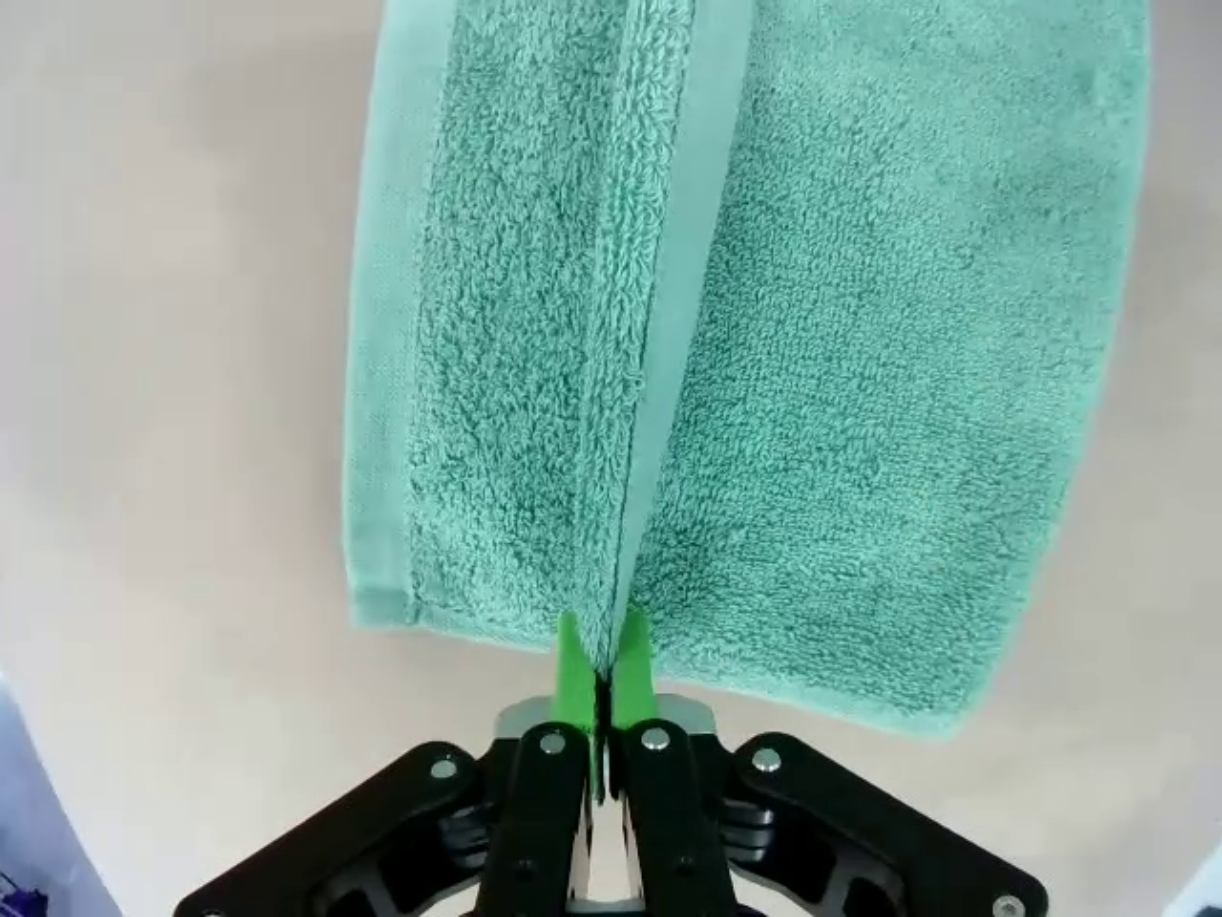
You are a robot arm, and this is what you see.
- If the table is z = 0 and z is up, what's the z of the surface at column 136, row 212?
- It's 0.0 inches up.
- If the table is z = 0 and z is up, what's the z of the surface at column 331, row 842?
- It's 3.8 inches up.
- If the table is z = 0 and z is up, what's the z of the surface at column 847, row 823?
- It's 3.5 inches up.
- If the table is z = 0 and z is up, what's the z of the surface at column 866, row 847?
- Its height is 3.7 inches.
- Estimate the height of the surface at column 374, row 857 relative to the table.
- Its height is 3.8 inches.
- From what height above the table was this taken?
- It's 6.0 inches up.
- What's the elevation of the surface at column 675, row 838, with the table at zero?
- Its height is 3.6 inches.
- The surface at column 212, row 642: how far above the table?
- Its height is 0.0 inches.
